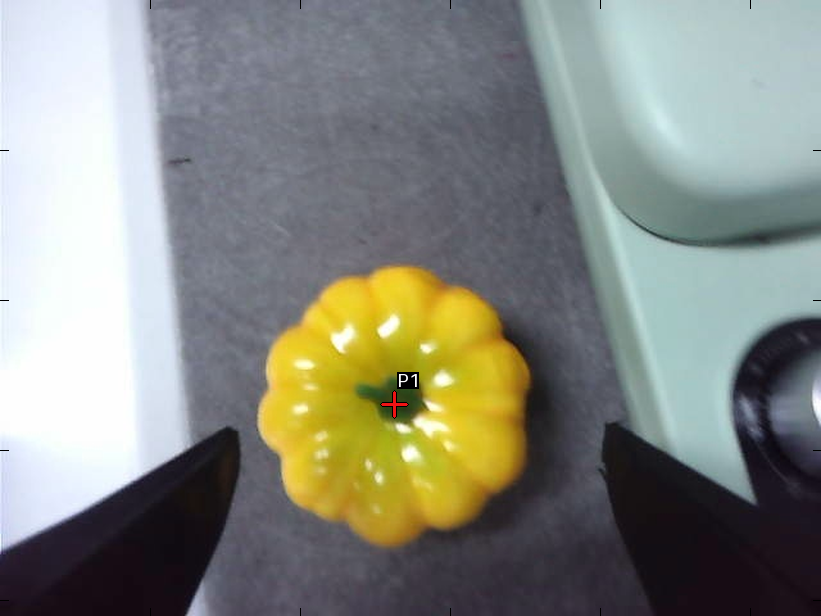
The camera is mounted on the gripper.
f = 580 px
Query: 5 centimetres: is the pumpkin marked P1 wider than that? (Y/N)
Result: Y.
